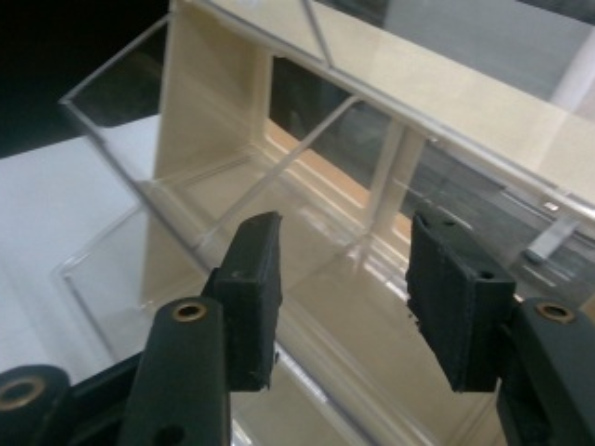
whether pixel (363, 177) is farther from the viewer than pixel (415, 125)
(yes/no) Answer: Yes.
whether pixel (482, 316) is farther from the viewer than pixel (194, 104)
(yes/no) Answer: No.
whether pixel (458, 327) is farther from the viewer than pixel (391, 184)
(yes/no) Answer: No.
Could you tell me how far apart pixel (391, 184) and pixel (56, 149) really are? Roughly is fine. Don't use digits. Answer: Forty-four centimetres.
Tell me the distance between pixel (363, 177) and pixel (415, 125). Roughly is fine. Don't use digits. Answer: Twelve centimetres.
